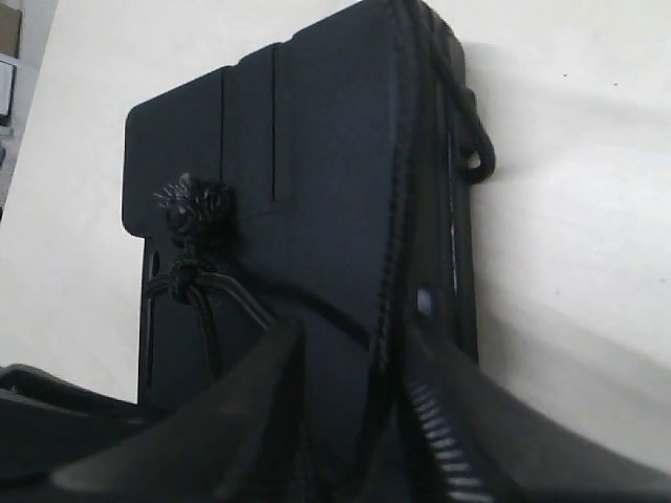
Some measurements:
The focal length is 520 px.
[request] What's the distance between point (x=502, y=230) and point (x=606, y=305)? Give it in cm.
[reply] 5.0
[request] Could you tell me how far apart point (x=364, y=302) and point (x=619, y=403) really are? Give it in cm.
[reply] 10.0
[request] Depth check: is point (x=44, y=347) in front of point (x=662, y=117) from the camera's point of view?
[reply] nope
